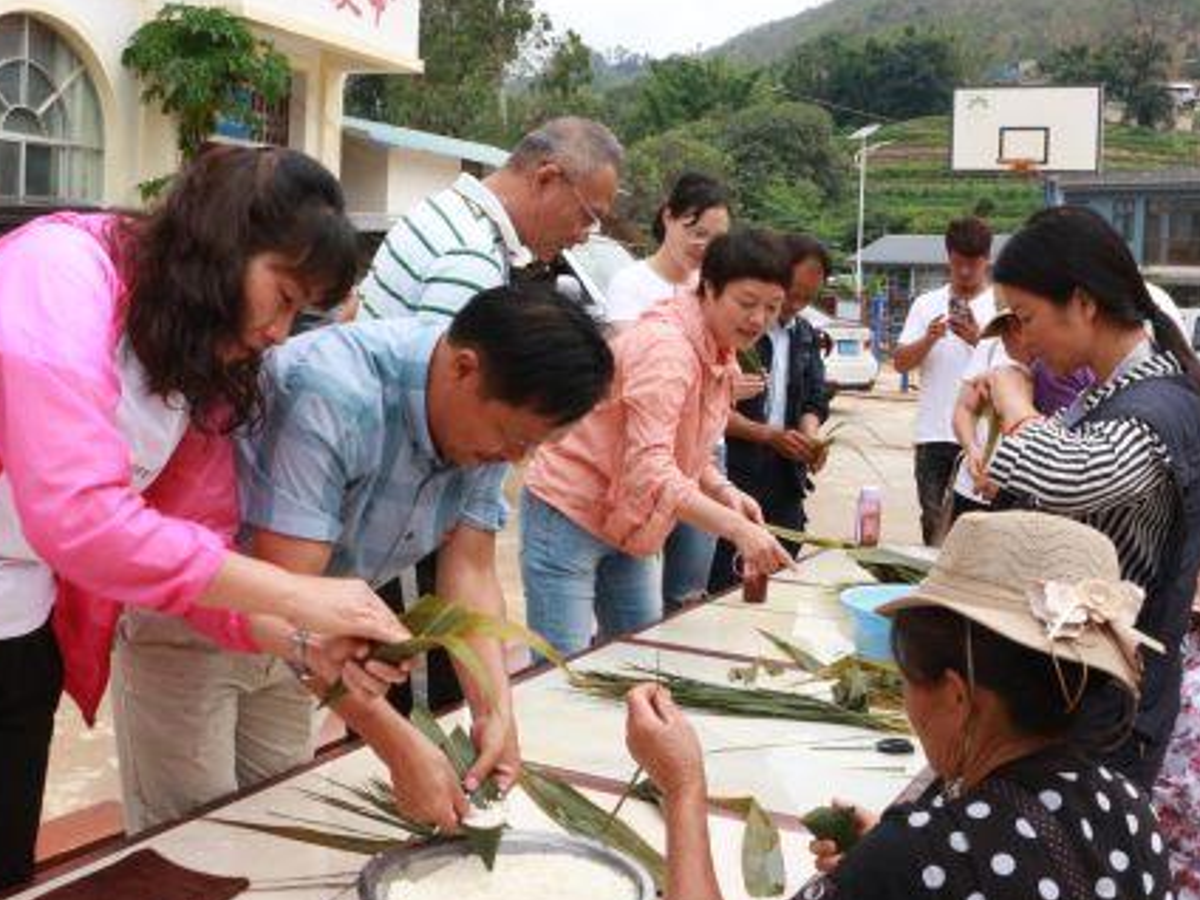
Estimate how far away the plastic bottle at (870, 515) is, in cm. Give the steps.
Endpoints: (870, 485), (866, 546)
Real size ~ 15.5 cm
Apparent size = sqrt((870 - 866)**2 + (546 - 485)**2) = 61 px
Focal length ~ 1460 px
Depth = focal length * real size / apparent size = 1460 * 15.5 / 61 = 371.0 cm
